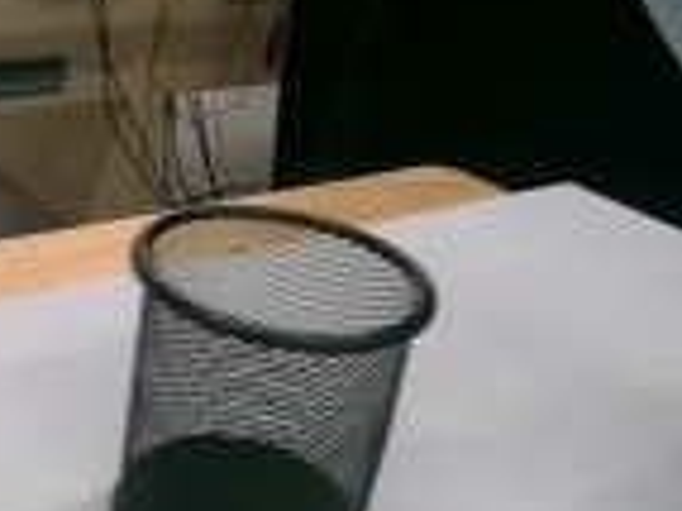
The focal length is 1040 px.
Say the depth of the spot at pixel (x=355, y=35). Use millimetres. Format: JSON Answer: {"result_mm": 1570}
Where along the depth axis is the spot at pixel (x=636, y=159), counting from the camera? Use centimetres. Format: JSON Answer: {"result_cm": 156.0}
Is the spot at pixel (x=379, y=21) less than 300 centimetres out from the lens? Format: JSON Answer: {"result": true}
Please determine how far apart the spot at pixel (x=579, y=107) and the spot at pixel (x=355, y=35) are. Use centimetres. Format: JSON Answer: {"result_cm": 33.7}
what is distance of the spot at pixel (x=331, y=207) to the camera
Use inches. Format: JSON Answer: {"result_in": 26.9}
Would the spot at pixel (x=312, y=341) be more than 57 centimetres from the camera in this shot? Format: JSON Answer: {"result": false}
